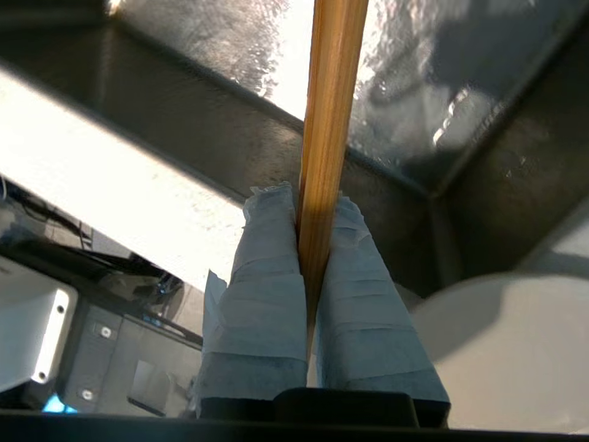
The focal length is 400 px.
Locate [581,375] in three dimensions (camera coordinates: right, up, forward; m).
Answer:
(0.206, -0.111, 0.297)

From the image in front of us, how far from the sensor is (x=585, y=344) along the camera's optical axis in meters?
0.287

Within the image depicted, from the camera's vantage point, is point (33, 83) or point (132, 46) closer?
point (33, 83)

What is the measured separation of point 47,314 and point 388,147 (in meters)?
0.446

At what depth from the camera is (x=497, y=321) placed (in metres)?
0.275

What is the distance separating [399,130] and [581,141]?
18.8 cm

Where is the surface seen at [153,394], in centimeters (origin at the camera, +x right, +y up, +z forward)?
(-16.8, -20.6, 45.6)

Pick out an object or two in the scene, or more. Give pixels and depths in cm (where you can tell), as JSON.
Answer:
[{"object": "chopsticks", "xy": [331, 92]}, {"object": "plate", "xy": [533, 356], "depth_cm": 28.8}]

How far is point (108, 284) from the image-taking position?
505 millimetres

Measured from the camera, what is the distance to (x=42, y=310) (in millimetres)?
434

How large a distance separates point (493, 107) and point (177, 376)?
462 millimetres

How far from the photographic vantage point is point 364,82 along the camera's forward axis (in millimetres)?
452

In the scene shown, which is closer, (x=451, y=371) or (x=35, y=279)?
(x=451, y=371)

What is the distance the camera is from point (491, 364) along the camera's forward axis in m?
0.287

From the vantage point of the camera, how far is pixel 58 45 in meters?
0.368

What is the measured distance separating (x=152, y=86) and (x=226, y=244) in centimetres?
19.2

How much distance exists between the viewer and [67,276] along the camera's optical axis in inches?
19.20

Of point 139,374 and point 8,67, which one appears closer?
point 8,67
